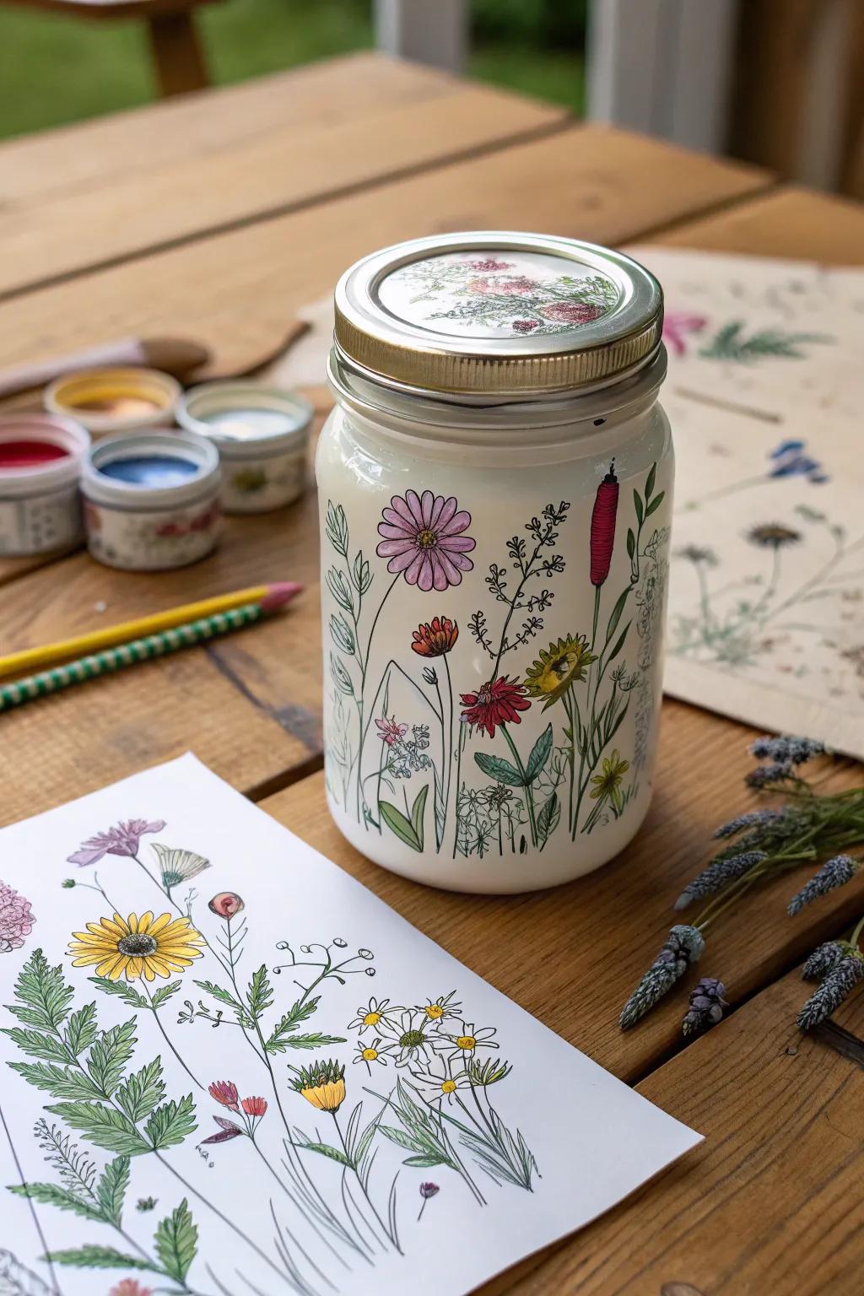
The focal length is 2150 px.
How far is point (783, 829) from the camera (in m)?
0.588
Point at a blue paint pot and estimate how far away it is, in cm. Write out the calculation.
Location: (152, 499)
Endpoints: (99, 560), (205, 438)
Size in pixels = sqrt((205 - 99)^2 + (560 - 438)^2) = 162 px
Physical size: about 5.4 cm
Distance = focal length * physical size / size in pixels = 2150 * 5.4 / 162 = 71.7 cm
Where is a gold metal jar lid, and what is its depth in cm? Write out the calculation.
Location: (496, 314)
Endpoints: (336, 314), (662, 314)
Size in pixels = 662 - 336 = 326 px
Physical size: about 7.9 cm
Distance = focal length * physical size / size in pixels = 2150 * 7.9 / 326 = 52.1 cm
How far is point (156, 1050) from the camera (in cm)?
52.7
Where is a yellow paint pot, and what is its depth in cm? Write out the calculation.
Location: (114, 399)
Endpoints: (43, 398), (179, 398)
Size in pixels = 179 - 43 = 136 px
Physical size: about 5.0 cm
Distance = focal length * physical size / size in pixels = 2150 * 5.0 / 136 = 79.0 cm
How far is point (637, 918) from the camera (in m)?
0.572
